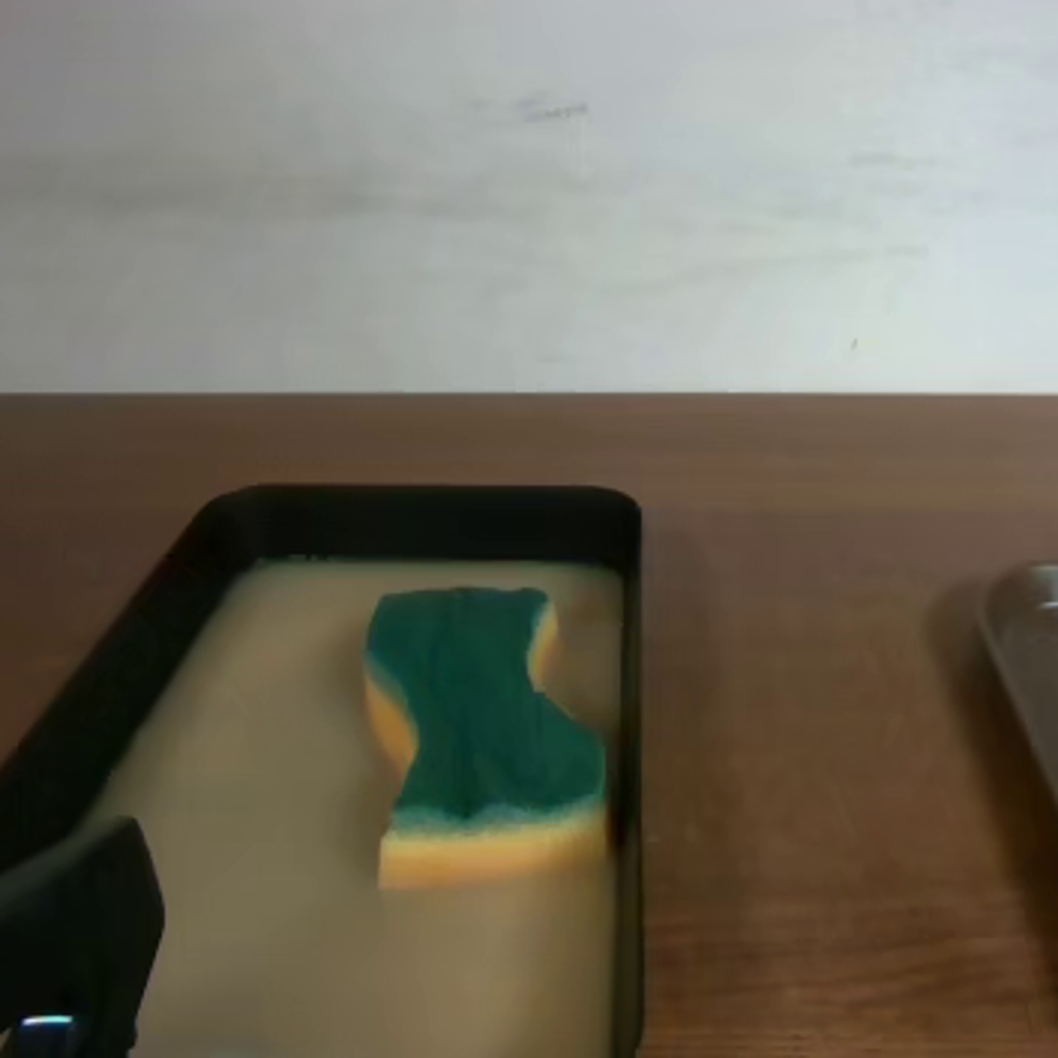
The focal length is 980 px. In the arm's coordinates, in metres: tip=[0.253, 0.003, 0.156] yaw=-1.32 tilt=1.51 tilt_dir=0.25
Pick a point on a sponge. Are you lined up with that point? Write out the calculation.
Sponge: at (499, 816)
Where the gripper would land if lowered straight down: below the picture
Gap right in the picture ≈ -0.040 m
Gap up in the picture ≈ 0.133 m
Picture right, in the arm's axes = (cos(yaw), sin(yaw)) = (cos(-1.32), sin(-1.32)) = (0.248, -0.969)
Picture up, in the arm's axes = (-sin(yaw), cos(yaw)) = (0.969, 0.248)
Move = gap right · picture right + gap up · picture up = -0.040 · (0.248, -0.969) + 0.133 · (0.969, 0.248) = (0.119, 0.072) m
Goal = tip + move = (0.253, 0.003) + (0.119, 0.072) = (0.372, 0.075) m
Distance to move = √(0.119² + 0.072²) = 0.139 m
Lined up (within 0.02 m)? 0.139 ≥ 0.02, so no
